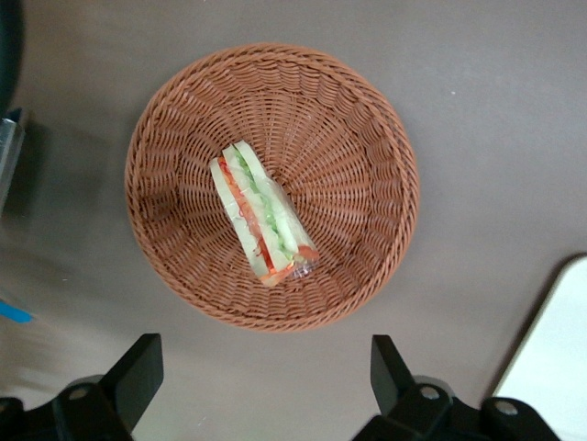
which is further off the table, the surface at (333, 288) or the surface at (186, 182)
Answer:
the surface at (333, 288)
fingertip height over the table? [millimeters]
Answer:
around 257 mm
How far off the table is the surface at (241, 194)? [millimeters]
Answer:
around 75 mm
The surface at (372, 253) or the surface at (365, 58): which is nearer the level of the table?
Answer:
the surface at (365, 58)
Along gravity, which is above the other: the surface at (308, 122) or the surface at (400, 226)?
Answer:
the surface at (400, 226)
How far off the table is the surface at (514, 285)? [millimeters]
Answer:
around 0 mm
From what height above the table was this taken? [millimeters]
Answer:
around 395 mm
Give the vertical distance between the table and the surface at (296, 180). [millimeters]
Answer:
around 20 mm
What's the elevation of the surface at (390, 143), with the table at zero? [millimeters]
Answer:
around 59 mm
